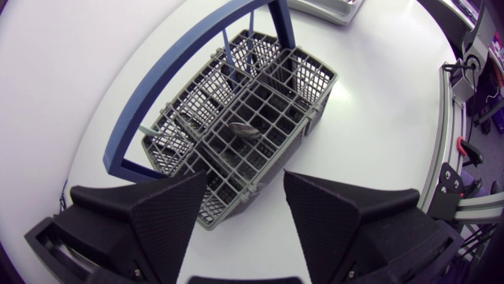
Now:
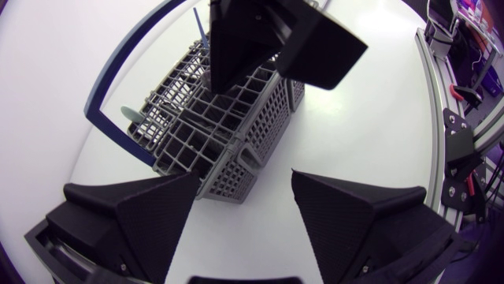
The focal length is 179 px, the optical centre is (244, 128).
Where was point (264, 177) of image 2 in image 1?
[266, 191]
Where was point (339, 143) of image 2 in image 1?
[339, 172]
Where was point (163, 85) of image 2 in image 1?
[179, 99]
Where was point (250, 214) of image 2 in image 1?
[249, 220]
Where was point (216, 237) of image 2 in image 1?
[217, 234]
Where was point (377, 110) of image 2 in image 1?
[383, 145]
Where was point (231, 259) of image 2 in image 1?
[227, 254]
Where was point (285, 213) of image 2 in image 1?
[279, 224]
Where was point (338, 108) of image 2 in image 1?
[347, 136]
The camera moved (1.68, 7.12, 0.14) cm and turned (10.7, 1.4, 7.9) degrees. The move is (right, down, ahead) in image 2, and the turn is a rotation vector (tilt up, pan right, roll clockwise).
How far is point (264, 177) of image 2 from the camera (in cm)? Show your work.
Same point in image 1: (266, 191)
Lens distortion: small
Corrected for the turn = (266, 191) rotated by (-10.7, -1.4, -7.9) degrees = (275, 228)
Shift in y = 228 − 177 = 51 px
Pixels from centre = 228 − 128 = 100 px
Depth = (focal length × move down − pixels from centre × move ahead) / shift = (179 × 7.12 − 100 × 0.14) / 51 = (1274.48 − 14) / 51 = 1260.48 / 51 = 24.7 cm
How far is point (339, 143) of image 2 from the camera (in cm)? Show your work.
Same point in image 1: (339, 172)
Lens distortion: too large to triangulate
Depth ≈ 23.3 cm
